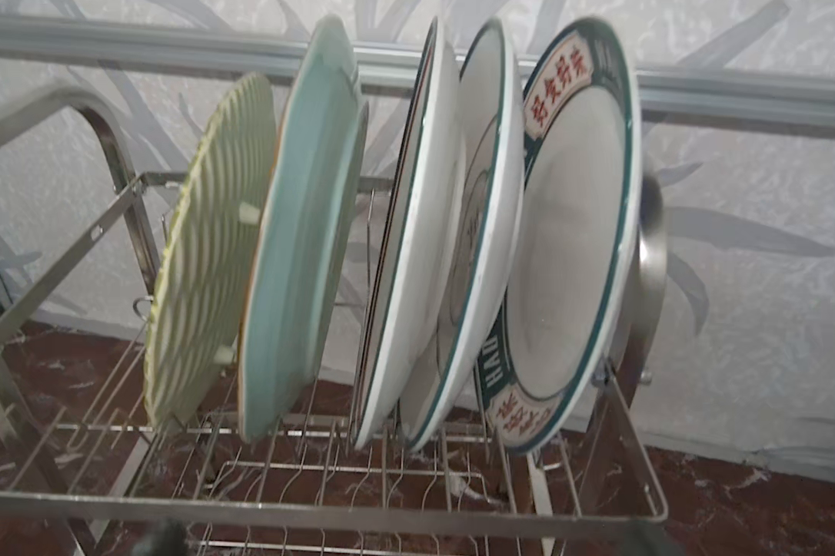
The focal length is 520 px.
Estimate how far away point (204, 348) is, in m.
0.24
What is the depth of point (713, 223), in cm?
50.3
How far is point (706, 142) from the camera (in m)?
0.47
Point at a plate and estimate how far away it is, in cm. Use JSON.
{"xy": [325, 119], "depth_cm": 19.2}
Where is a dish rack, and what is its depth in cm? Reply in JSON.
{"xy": [315, 516], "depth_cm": 18.7}
